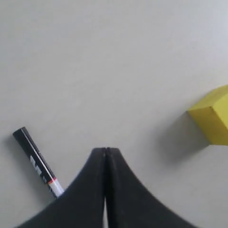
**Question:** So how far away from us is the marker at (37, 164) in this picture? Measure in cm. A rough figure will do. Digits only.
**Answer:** 29

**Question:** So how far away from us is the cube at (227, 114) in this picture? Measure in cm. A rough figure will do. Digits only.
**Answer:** 29

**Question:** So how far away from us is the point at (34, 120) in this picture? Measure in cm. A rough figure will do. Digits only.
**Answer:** 30

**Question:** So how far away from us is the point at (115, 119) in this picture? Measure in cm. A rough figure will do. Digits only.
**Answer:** 32

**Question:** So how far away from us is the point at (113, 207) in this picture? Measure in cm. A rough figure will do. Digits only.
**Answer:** 8

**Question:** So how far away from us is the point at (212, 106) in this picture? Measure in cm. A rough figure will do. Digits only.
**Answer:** 29

